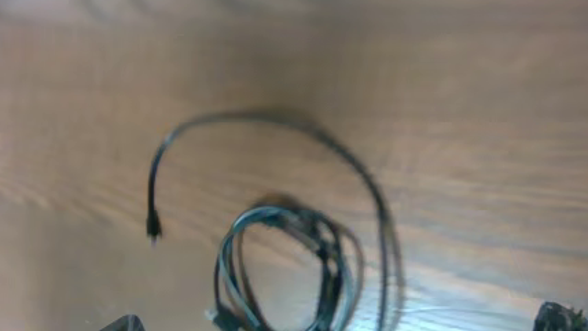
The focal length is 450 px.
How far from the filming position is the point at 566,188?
10.71 inches

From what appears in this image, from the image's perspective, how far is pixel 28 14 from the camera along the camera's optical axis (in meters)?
0.608

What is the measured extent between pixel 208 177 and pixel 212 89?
0.274 ft

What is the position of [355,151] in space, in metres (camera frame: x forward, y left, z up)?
(0.352, -0.049, 0.011)

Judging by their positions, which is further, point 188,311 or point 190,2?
point 190,2

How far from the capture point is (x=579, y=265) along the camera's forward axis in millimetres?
264

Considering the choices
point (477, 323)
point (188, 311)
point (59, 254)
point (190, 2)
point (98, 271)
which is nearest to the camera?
point (477, 323)

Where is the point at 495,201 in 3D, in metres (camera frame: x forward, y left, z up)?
(0.294, -0.138, -0.024)

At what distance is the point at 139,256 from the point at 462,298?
1.064ft

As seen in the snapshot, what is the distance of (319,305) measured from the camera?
1.160 ft

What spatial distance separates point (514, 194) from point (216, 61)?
0.290 meters

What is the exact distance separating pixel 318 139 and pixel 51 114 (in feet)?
1.218

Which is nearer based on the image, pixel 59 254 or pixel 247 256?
pixel 247 256

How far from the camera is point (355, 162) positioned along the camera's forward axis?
0.352 m

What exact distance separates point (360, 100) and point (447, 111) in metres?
0.069

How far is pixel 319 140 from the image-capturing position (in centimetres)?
37.0

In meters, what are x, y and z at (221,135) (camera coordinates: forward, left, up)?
(0.424, 0.066, 0.028)

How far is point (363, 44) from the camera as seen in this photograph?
35.6 cm

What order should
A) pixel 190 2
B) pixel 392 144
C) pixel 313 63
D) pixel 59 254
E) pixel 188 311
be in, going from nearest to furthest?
pixel 392 144
pixel 313 63
pixel 188 311
pixel 190 2
pixel 59 254

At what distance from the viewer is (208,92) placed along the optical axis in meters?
0.438

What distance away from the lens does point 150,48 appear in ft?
1.586

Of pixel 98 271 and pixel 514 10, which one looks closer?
pixel 514 10

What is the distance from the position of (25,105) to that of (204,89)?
0.300 m
